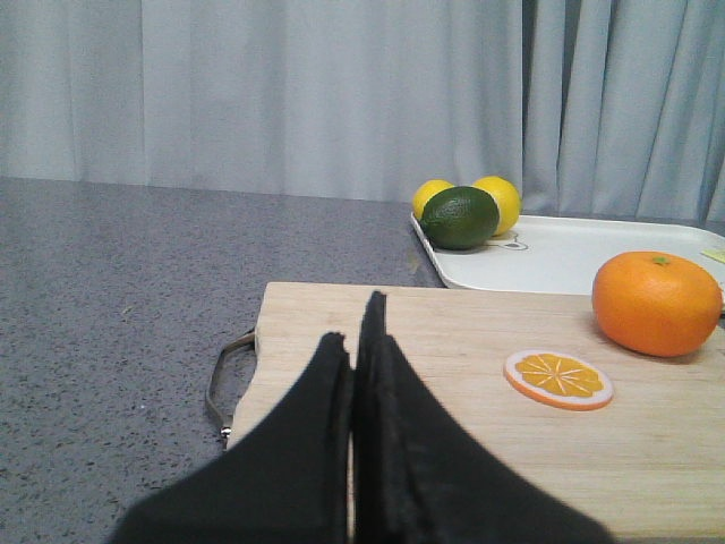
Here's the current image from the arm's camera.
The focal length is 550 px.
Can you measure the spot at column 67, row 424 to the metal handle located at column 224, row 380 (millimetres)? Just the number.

79

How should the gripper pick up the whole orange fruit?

Open wide, close around its sides, and squeeze gently so it doesn't get bruised or roll away.

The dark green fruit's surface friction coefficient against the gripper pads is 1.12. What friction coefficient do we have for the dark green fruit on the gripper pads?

It's 1.12.

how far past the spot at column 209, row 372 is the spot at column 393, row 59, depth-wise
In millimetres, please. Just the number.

404

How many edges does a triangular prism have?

nine edges

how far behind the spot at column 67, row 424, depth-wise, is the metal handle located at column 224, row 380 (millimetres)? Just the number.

47

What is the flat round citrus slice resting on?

the light wooden board

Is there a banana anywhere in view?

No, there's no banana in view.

